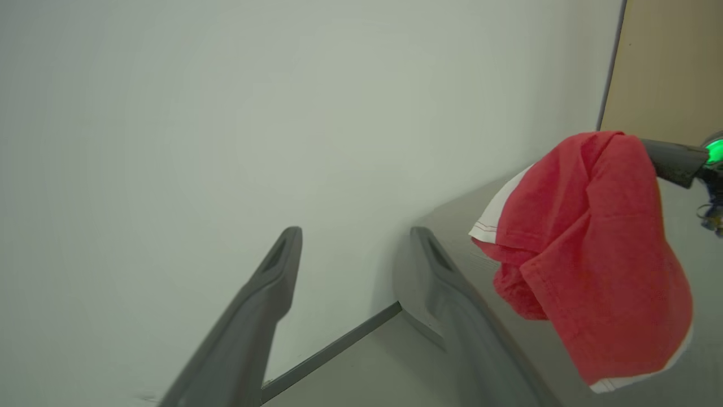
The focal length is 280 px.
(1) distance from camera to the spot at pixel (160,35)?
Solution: approximately 33.2 centimetres
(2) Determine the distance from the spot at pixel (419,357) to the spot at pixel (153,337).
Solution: approximately 57.9 centimetres
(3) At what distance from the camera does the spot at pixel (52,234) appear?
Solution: approximately 32.4 centimetres
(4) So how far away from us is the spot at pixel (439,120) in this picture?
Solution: approximately 70.8 centimetres
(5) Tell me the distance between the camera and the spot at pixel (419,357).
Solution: approximately 68.9 centimetres
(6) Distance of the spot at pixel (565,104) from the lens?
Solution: approximately 122.6 centimetres
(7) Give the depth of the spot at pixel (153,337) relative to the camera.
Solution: approximately 43.1 centimetres
